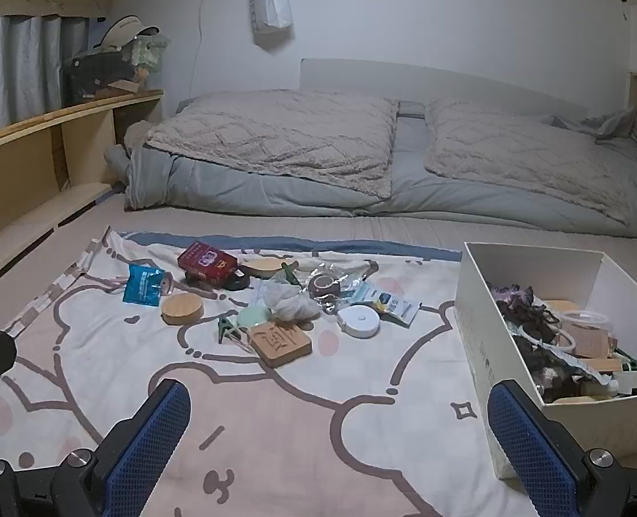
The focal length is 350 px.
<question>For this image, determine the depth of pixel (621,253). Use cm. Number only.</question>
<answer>69.5</answer>
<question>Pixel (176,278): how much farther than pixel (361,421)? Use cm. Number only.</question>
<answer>24.5</answer>
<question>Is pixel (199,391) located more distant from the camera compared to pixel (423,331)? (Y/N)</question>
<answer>N</answer>
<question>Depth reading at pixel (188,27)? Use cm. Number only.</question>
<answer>106.9</answer>
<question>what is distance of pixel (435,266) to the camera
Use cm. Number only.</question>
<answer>57.3</answer>
